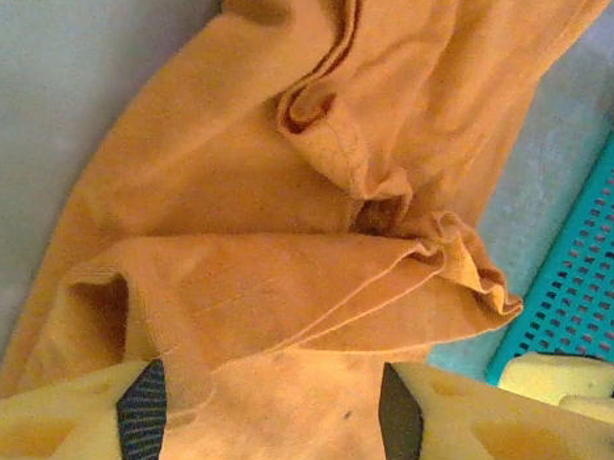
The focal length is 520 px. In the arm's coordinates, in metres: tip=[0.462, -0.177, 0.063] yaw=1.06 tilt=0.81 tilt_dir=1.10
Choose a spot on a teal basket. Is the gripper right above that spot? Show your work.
Teal basket: pixel (606, 271)
Spot straight below the gripper: (205, 307)
Gap right in the picture ≈ 0.407 m
Gap up in the picture ≈ -0.190 m (measured in the arm's xy plane; from this camera angle, the point appears above the landing spot)
Picture right, in the arm's axes = (cos(yaw), sin(yaw)) = (cos(1.06), sin(1.06)) = (0.489, 0.872)
Picture up, in the arm's axes = (-sin(yaw), cos(yaw)) = (-0.872, 0.489)
Move = gap right × picture right + gap up × picture up = 0.407 × (0.489, 0.872) + (-0.190) × (-0.872, 0.489) = (0.365, 0.262) m
New position = tip + move = (0.462, -0.177) + (0.365, 0.262) = (0.827, 0.085) m
Length of the move = √(0.365² + 0.262²) = 0.449 m
Lined up (within 0.02 m)? 0.449 ≥ 0.02, so no
